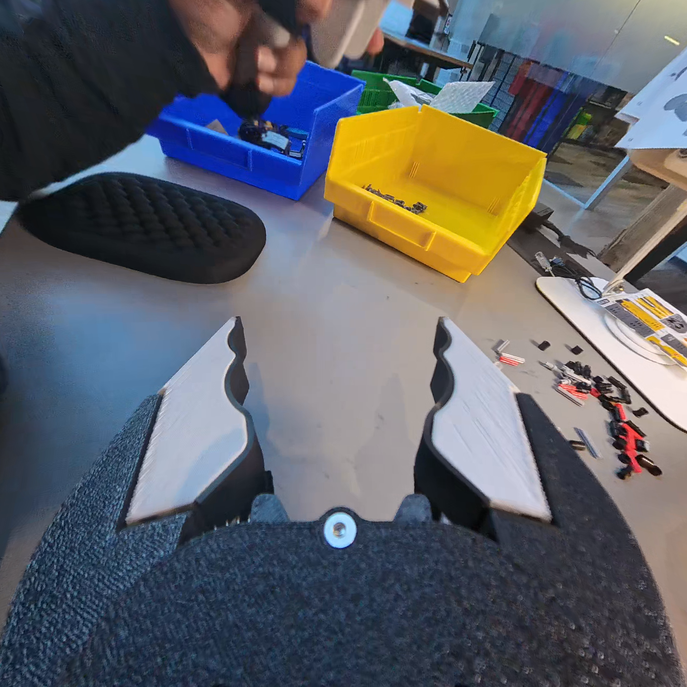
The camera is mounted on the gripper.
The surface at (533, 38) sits 356 cm from the camera.
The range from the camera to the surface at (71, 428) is 16 cm.
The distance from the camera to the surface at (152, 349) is 20 cm.
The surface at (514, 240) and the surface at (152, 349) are 51 cm apart.
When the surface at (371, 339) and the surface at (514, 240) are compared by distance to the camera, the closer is the surface at (371, 339).
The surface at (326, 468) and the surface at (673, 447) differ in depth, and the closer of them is the surface at (326, 468).
